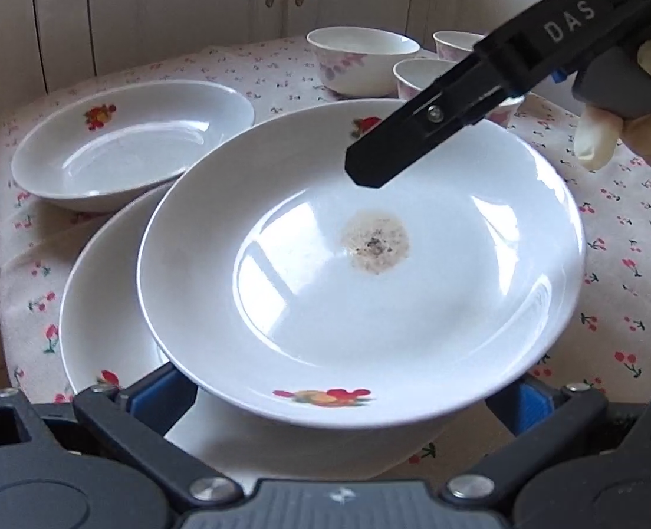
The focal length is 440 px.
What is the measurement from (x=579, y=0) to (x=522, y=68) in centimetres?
3.2

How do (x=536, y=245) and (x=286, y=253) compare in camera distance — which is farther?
(x=286, y=253)

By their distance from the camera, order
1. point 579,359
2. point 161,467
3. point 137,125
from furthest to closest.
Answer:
point 137,125, point 579,359, point 161,467

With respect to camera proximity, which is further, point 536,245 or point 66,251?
point 66,251

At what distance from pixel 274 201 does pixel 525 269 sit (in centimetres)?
11.9

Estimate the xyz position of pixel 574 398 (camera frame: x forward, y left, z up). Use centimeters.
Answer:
(8.1, -5.4, -3.0)

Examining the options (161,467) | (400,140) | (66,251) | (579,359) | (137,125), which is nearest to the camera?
(161,467)

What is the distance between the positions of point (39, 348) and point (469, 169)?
223 mm

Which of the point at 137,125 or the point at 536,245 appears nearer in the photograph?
the point at 536,245

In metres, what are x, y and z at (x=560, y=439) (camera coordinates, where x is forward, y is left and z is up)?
(0.069, -0.043, -0.033)

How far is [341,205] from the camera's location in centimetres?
20.6

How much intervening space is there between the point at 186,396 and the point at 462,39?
51.3cm

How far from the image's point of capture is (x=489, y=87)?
0.113 metres

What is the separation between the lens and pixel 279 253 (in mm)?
193

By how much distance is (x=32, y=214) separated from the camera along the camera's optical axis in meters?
0.252

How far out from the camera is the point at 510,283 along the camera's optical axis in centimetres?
15.3

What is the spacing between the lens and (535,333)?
0.117 meters

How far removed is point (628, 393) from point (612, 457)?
0.155 m

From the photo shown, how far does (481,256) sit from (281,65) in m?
0.397

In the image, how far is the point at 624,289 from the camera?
0.731ft

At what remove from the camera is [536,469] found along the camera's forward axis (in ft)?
0.207

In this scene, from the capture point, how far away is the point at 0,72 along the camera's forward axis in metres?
0.483

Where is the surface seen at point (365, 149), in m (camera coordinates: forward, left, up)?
(0.146, -0.014, 0.039)
